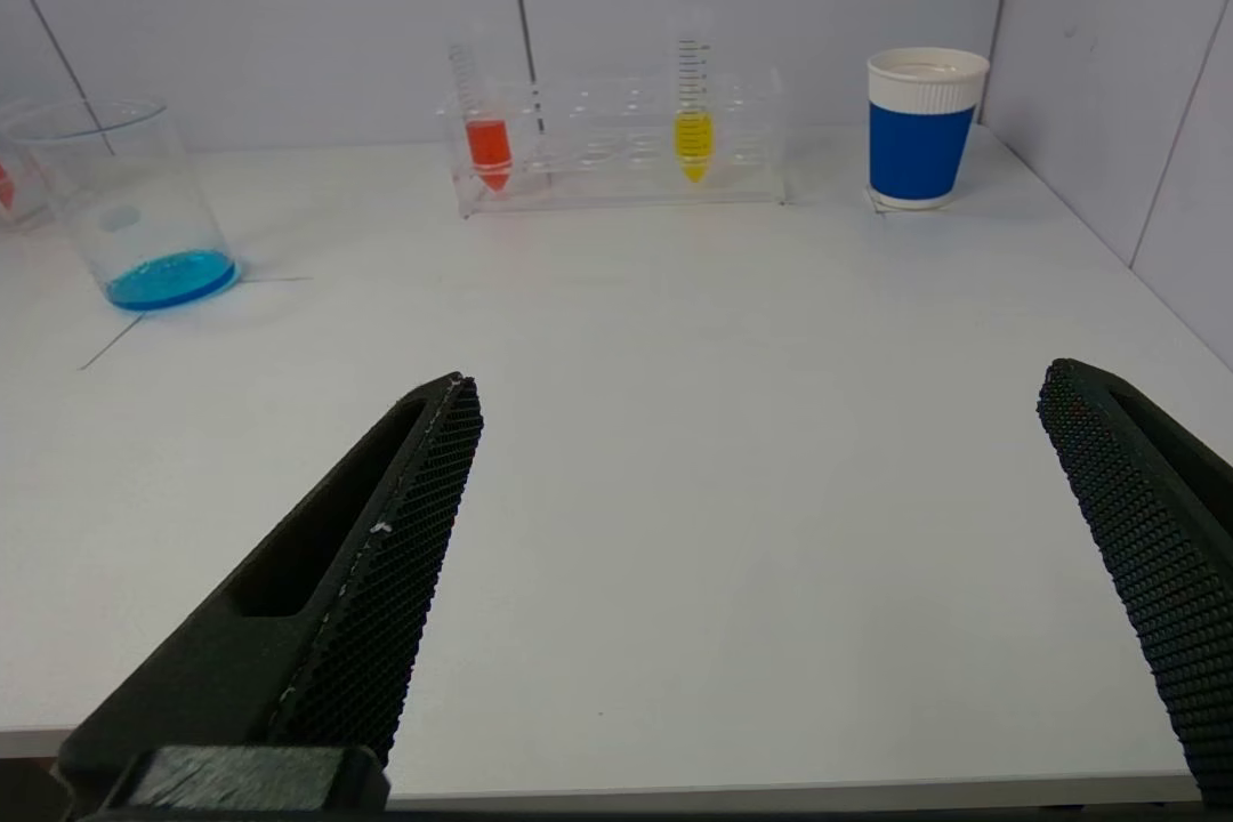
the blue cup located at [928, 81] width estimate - 6 cm
